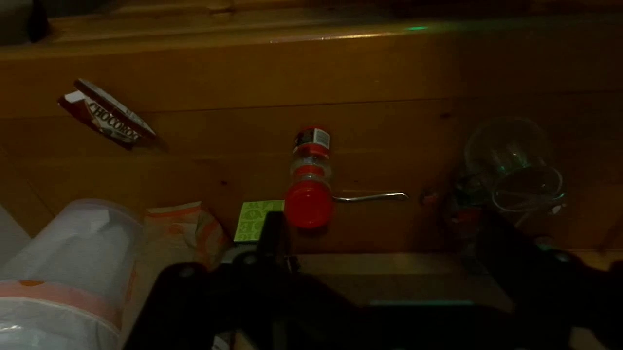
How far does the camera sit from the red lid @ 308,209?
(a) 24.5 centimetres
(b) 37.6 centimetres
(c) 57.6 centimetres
b
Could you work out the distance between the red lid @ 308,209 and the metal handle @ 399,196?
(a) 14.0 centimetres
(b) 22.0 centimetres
b
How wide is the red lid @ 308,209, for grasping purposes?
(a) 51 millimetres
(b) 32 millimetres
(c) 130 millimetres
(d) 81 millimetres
a
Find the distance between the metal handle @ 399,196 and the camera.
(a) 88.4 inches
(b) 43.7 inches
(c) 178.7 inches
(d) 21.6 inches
d
